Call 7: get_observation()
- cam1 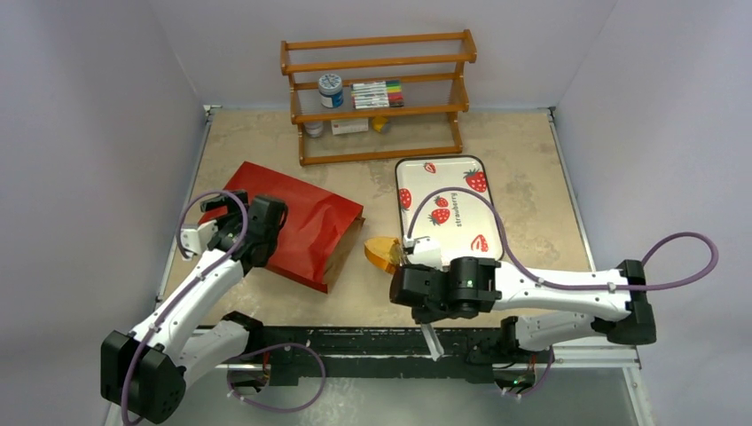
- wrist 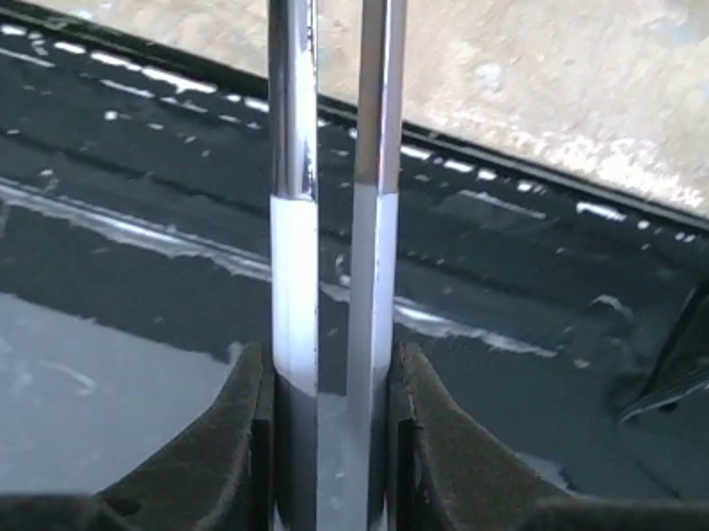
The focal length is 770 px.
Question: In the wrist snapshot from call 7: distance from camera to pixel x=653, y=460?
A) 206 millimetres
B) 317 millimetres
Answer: B) 317 millimetres

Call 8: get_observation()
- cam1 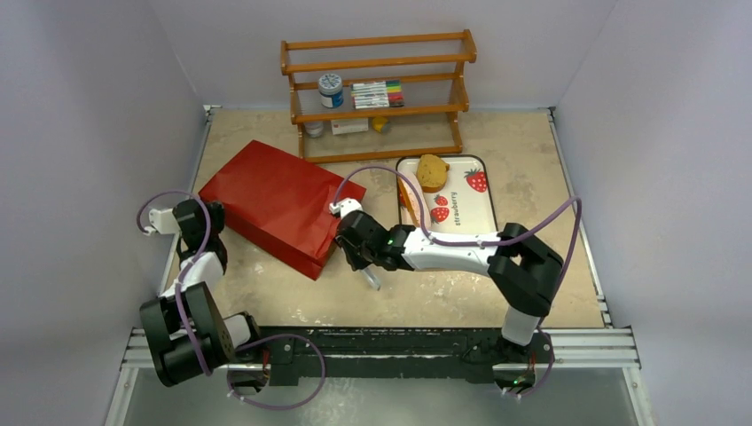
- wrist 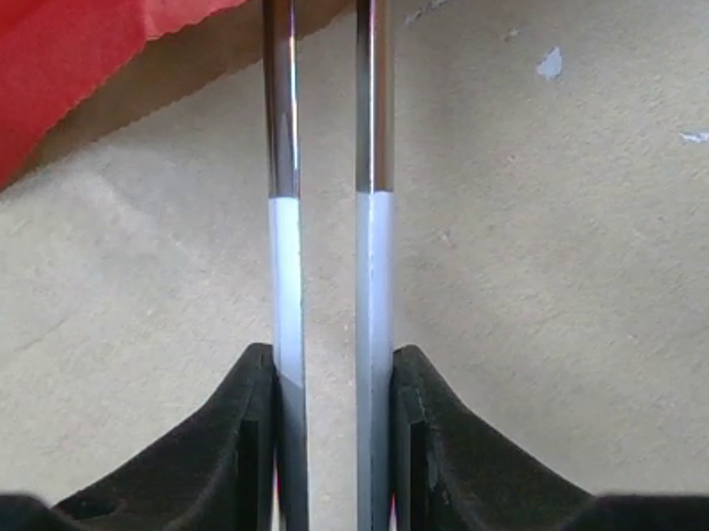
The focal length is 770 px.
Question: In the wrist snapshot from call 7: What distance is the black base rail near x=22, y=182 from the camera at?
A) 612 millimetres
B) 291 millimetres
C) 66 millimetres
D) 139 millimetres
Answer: B) 291 millimetres

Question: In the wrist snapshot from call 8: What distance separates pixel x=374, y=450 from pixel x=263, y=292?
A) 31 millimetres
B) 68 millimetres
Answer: B) 68 millimetres

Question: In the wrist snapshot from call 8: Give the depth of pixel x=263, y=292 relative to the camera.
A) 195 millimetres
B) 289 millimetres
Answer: A) 195 millimetres

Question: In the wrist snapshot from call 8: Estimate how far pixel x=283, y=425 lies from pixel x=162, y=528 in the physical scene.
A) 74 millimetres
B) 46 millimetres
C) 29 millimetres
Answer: A) 74 millimetres

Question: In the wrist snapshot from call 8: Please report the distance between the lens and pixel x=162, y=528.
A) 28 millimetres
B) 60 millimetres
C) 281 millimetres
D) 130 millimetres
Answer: B) 60 millimetres

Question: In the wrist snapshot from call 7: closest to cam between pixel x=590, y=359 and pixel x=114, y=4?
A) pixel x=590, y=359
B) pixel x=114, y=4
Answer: B) pixel x=114, y=4

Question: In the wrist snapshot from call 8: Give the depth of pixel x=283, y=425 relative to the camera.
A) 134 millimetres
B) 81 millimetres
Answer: A) 134 millimetres

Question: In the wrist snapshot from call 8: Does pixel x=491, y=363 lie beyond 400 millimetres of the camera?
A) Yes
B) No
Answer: B) No

